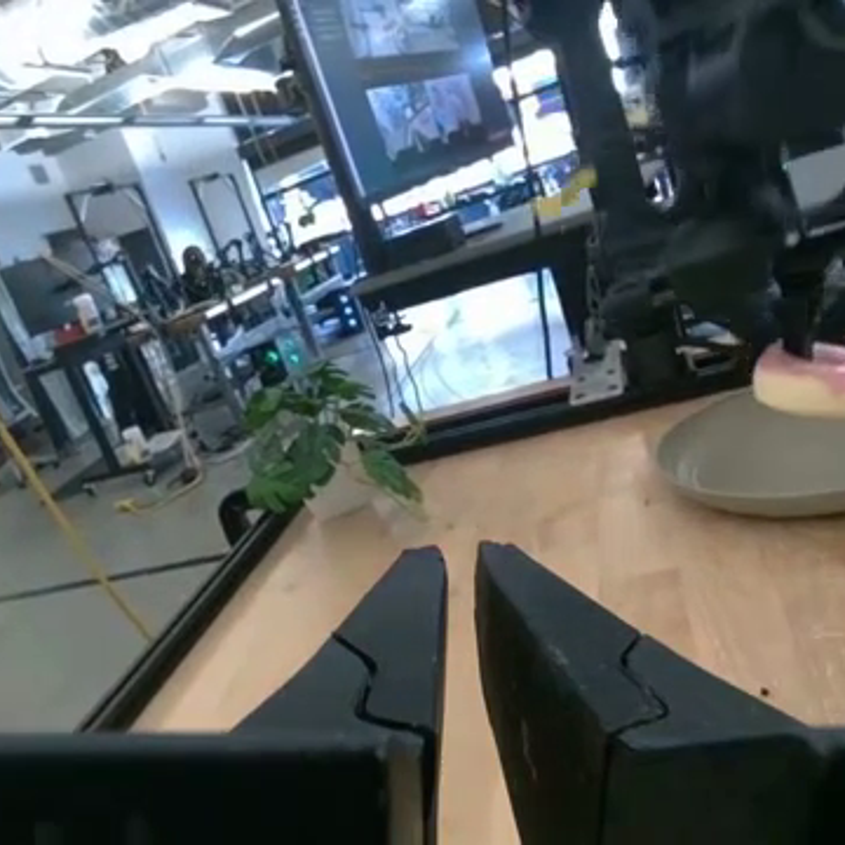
Input: I need to line up with the small red-iced donut at (839,386). How far sideways in cm? Return JSON. Positive means right.
Output: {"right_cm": 24.8}
Input: Looking down the gripper's axis, how far ahead of the tips is the small red-iced donut at (839,386) in cm? Return JSON.
Output: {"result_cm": 31.2}
